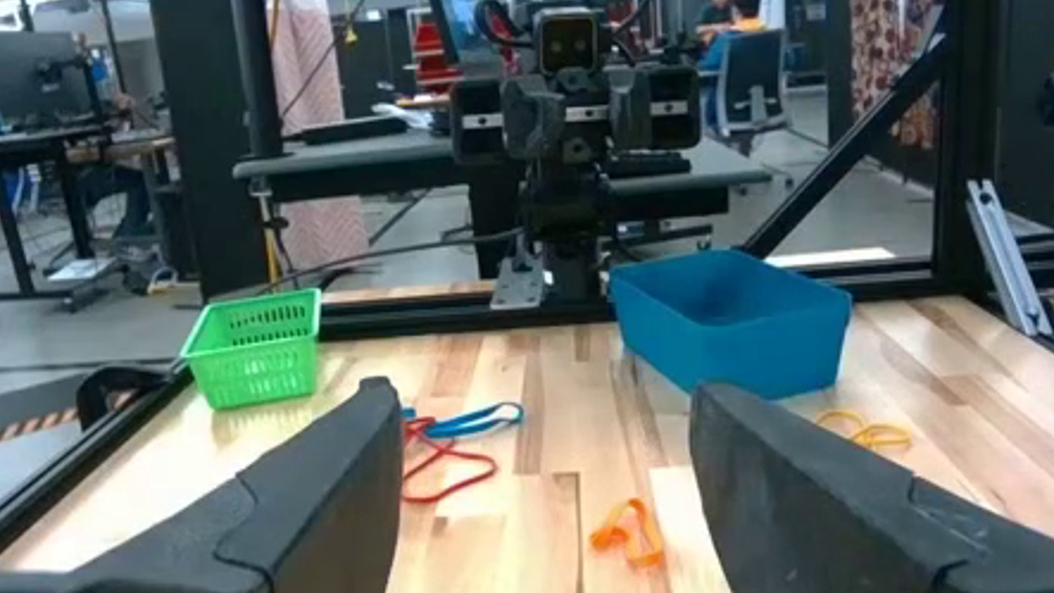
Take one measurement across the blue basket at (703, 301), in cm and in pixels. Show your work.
Actual size ~ 17.7 cm
Edges: (618, 310), (842, 335)
Apparent size = sqrt((842 - 618)**2 + (335 - 310)**2) = 225 px
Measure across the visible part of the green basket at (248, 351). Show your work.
Actual size ~ 10.3 cm
Edges: (187, 360), (314, 341)
Apparent size = sqrt((314 - 187)**2 + (360 - 341)**2) = 128 px
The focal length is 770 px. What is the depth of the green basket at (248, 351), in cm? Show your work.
Distance from the camera = focal length * actual size / apparent size = 770 * 10.3 / 128 = 62.0 cm
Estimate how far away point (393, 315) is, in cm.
78.9
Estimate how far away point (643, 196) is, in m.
1.092
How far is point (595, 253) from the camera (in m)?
0.766
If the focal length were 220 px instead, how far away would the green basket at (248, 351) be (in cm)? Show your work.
Distance from the camera = focal length * actual size / apparent size = 220 * 10.3 / 128 = 17.7 cm
